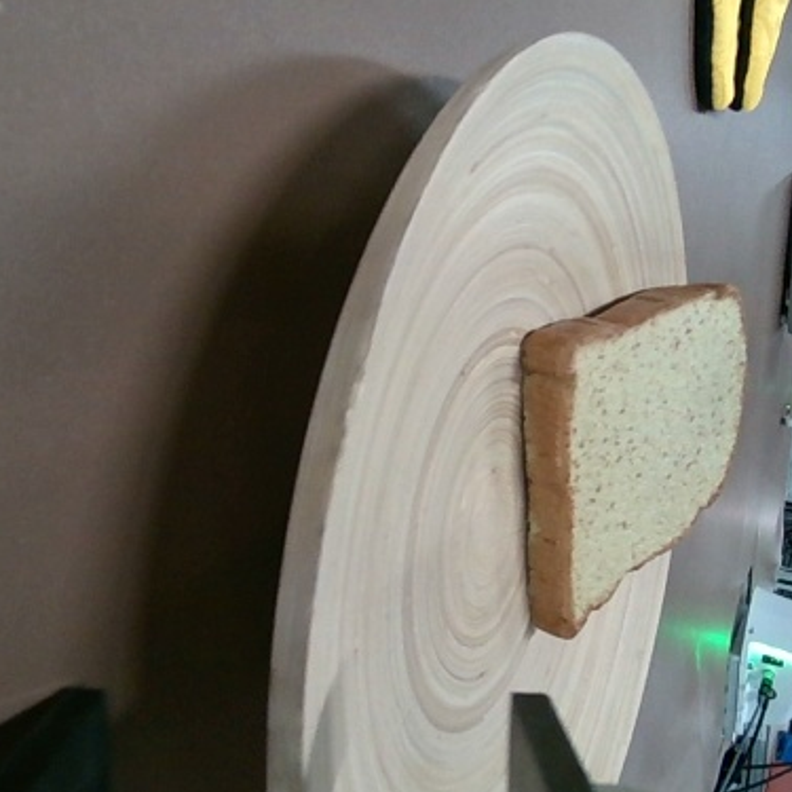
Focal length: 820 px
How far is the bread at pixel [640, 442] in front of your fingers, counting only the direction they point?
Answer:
Approx. 15.0 centimeters.
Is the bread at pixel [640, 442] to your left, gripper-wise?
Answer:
No.
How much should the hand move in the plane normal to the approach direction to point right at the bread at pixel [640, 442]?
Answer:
11.7 centimeters right, 3.7 centimeters up.
